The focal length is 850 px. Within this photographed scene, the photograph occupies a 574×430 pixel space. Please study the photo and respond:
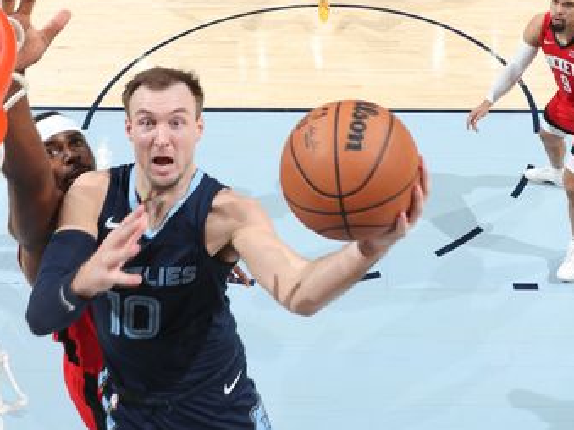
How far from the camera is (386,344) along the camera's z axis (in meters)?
4.33

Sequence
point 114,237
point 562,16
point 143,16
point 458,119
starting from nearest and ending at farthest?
point 114,237 < point 562,16 < point 458,119 < point 143,16

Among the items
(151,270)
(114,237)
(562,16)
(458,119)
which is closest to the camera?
(114,237)

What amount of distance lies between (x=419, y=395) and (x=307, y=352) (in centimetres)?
59

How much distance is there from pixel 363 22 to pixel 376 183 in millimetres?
5384

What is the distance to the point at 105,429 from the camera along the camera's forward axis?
3037mm

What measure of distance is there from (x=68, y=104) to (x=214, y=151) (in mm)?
1308

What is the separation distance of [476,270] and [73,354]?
96.1 inches

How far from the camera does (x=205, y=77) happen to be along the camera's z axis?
6608mm

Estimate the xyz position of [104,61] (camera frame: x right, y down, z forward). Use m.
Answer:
(-1.48, -1.25, 6.87)

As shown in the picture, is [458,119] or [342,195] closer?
[342,195]

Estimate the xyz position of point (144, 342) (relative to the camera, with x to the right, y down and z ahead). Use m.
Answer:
(-0.41, 0.37, 2.56)

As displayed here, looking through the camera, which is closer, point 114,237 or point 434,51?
point 114,237

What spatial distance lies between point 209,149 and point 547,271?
2363mm

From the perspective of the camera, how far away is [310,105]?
20.3ft

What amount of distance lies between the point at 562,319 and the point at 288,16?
4.12 m

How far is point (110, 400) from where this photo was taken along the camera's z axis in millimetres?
2816

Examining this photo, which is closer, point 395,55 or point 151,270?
point 151,270

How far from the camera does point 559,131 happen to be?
4.73 metres

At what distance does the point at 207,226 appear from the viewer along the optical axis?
2.42 m

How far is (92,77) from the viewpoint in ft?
21.9

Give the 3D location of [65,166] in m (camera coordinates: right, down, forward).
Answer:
(-0.84, -0.19, 3.28)

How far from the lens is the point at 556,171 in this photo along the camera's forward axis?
5.28 metres
